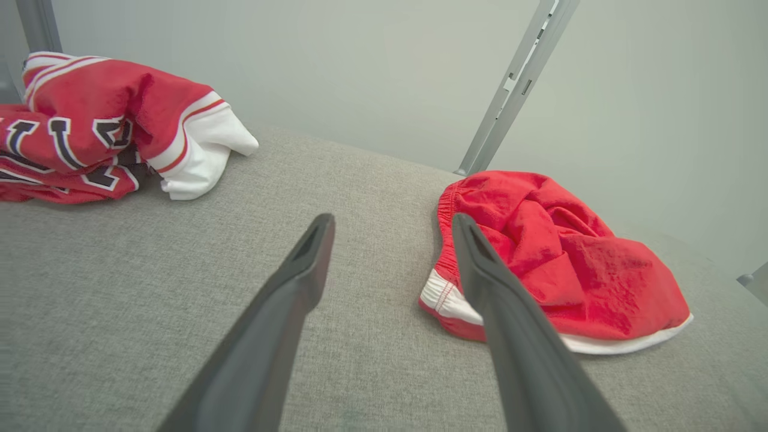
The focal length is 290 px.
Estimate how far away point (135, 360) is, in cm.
15.0
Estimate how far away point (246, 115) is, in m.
0.695
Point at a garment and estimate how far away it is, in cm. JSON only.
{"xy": [116, 117], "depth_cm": 18.4}
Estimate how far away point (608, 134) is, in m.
0.745
